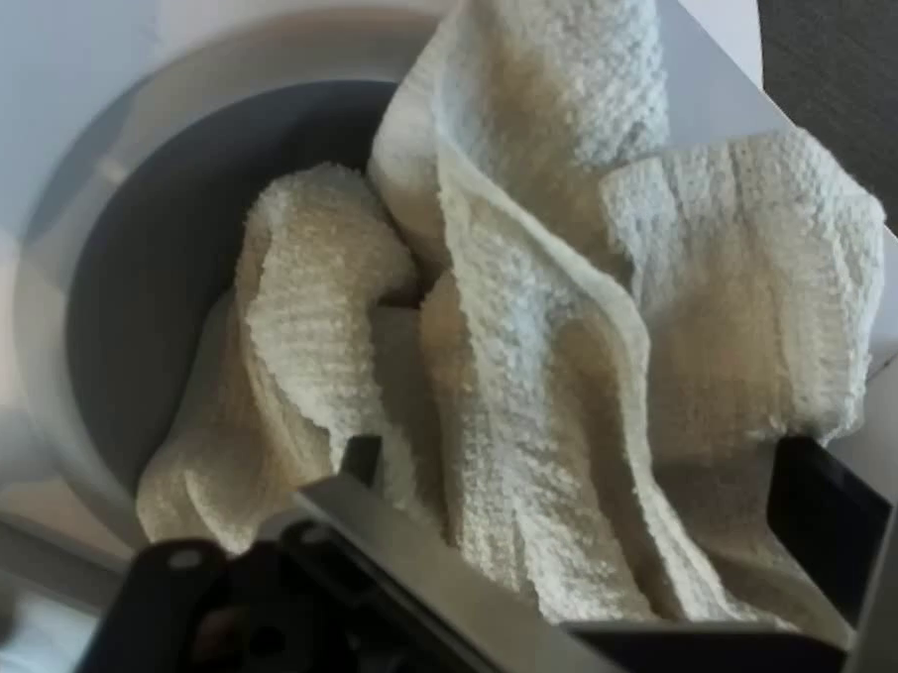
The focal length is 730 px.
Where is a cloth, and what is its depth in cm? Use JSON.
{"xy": [644, 279], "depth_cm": 14.6}
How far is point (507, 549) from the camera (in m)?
0.161
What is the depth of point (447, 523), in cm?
17.4
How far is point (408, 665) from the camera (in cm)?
9.2
